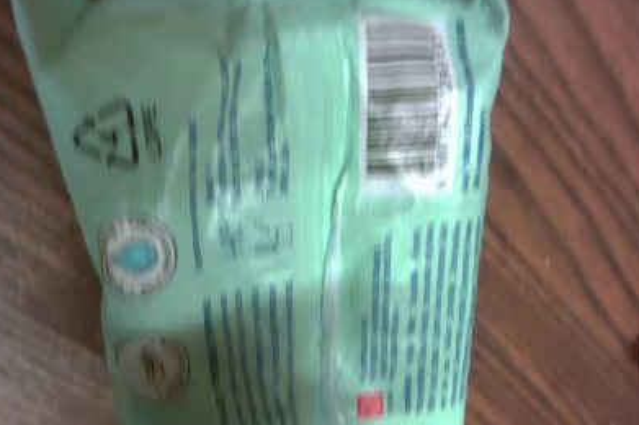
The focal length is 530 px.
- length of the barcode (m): 0.025
